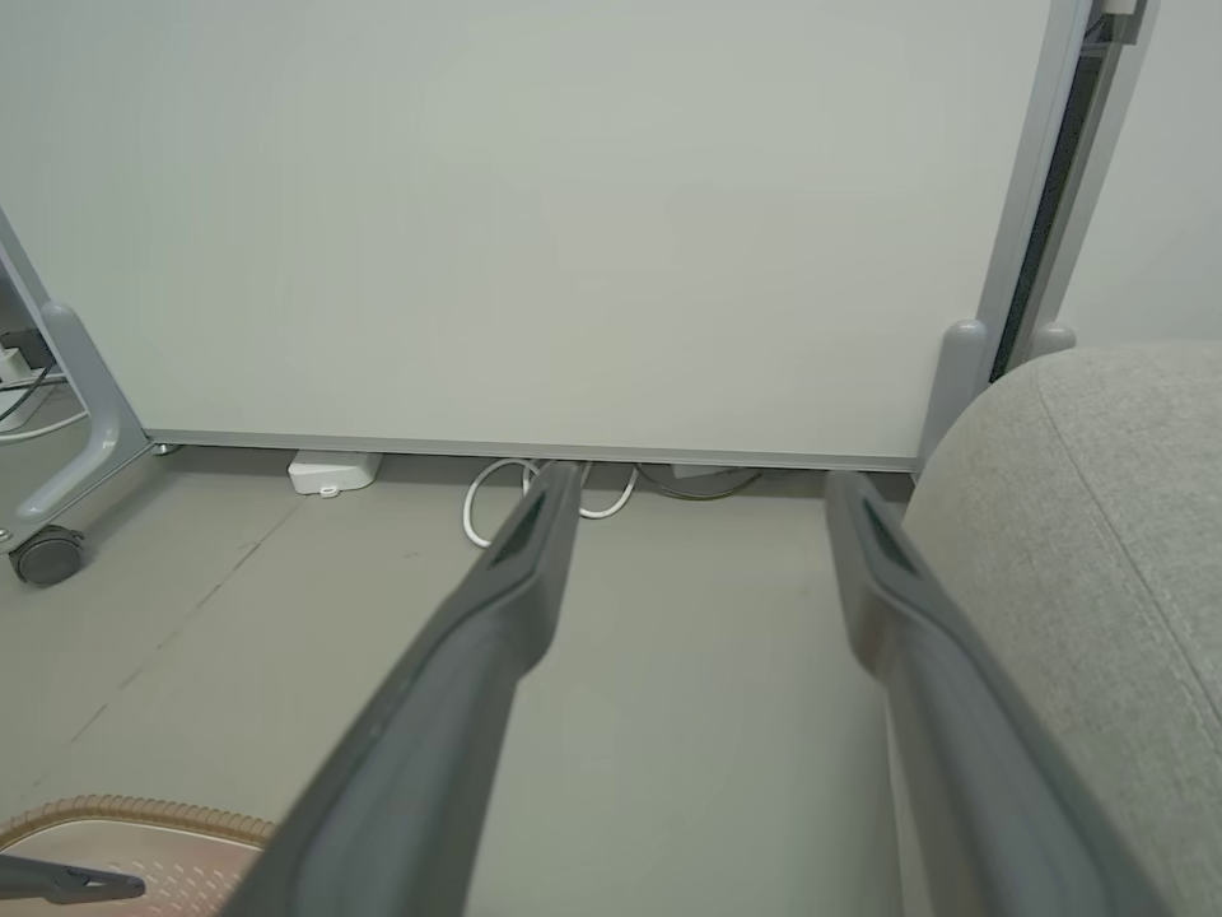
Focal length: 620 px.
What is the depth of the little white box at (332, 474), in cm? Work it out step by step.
Real span: about 10.1 cm
Edges: (288, 472), (374, 476)
Span in pixels = sqrt((374 - 288)^2 + (476 - 472)^2) = 86 px
Depth = focal length * real span / span in pixels = 620 * 10.1 / 86 = 72.8 cm
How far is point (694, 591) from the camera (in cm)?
64.5
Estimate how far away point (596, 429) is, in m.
0.70
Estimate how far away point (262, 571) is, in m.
0.67
